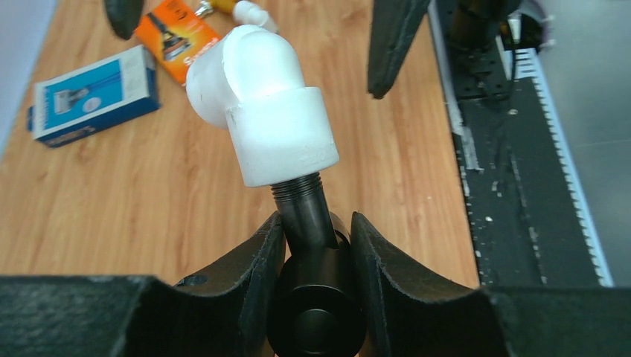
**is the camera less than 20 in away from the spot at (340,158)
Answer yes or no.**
Yes.

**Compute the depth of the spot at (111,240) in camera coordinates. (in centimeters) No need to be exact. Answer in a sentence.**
In this image, the depth of the spot at (111,240) is roughly 44 cm.

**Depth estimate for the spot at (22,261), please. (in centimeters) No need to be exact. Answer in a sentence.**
The distance between the lens and the spot at (22,261) is 45 cm.

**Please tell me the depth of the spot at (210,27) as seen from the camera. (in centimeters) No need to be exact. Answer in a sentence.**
Along the camera's viewing axis, the spot at (210,27) is 56 cm out.

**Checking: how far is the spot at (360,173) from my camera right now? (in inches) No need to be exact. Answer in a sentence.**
The depth of the spot at (360,173) is 17 in.

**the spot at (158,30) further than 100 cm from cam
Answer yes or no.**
No.

